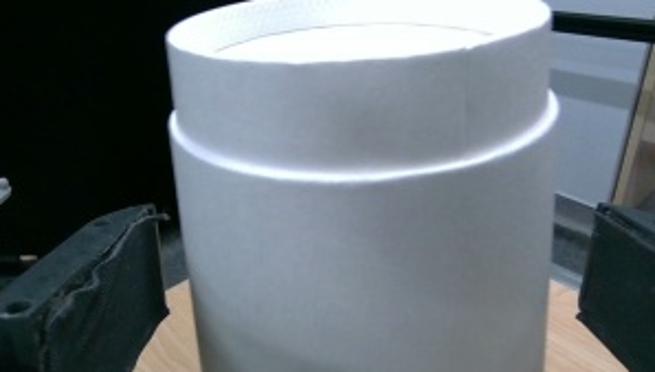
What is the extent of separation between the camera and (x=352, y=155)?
61 mm

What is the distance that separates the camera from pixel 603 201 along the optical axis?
1422 mm

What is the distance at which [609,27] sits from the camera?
3.251ft

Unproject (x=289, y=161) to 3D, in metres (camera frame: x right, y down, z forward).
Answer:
(-0.005, -0.003, 0.063)

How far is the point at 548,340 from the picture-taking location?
1.427 feet

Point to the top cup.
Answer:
(361, 219)

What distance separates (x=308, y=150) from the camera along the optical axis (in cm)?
6.2

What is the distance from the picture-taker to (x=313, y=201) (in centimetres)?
6.3

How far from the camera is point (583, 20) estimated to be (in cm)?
102.6

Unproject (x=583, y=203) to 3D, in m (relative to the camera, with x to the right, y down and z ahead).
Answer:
(0.796, 0.055, 1.471)

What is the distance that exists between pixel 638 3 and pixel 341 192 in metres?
1.437

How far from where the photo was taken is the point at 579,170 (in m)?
1.447
